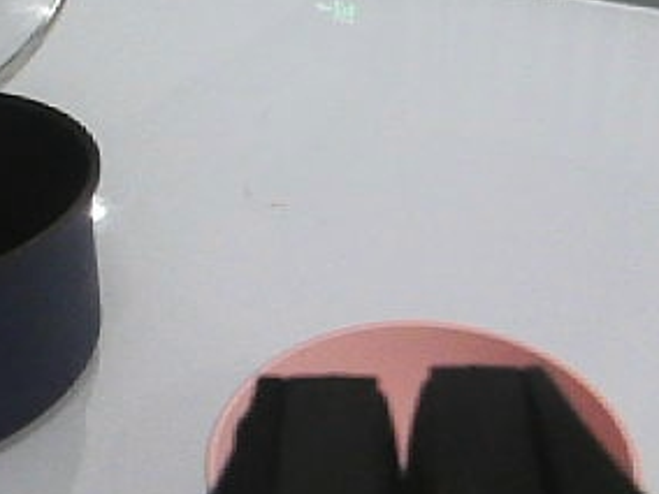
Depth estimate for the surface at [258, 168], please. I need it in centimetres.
Estimated at 64 centimetres.
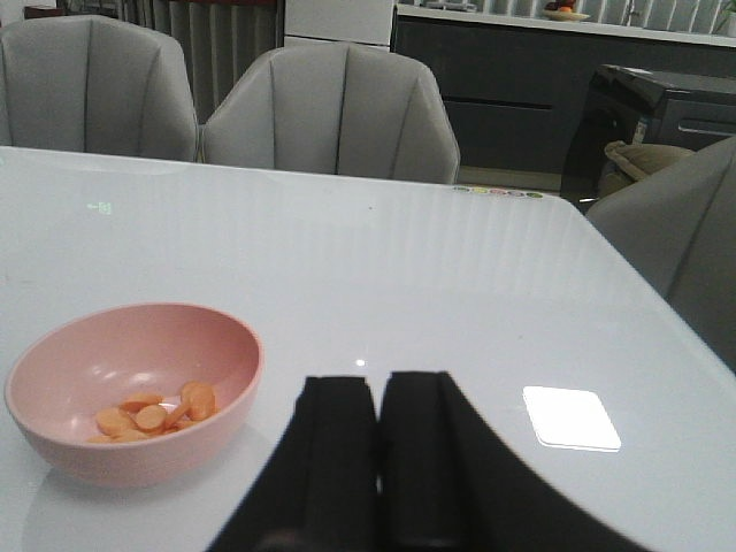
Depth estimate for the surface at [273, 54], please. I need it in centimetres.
Estimated at 112 centimetres.
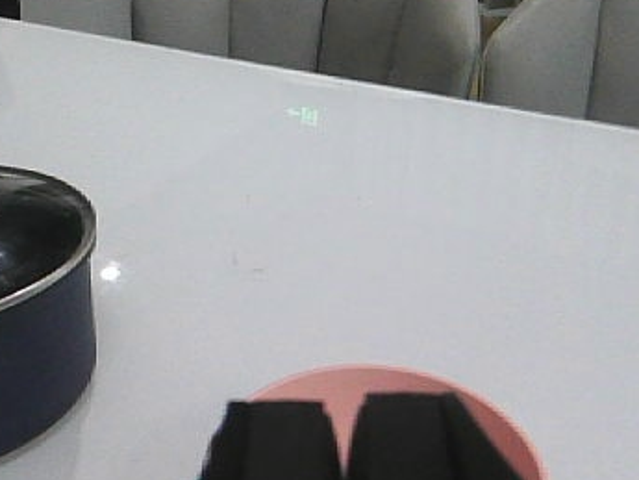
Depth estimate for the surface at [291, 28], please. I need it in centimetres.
Estimated at 127 centimetres.
